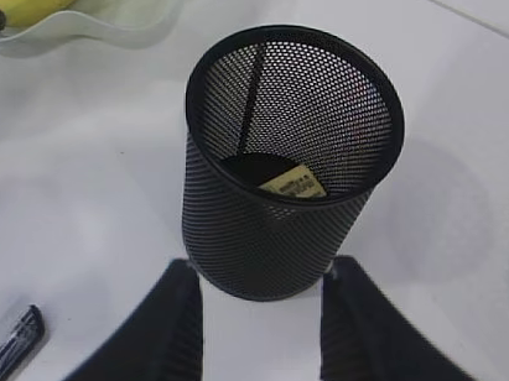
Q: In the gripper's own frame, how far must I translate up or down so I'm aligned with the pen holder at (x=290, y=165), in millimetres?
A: down: 68 millimetres
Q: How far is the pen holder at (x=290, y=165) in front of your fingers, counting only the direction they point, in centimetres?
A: 18.9 centimetres
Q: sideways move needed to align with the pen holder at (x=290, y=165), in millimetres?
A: right: 19 millimetres
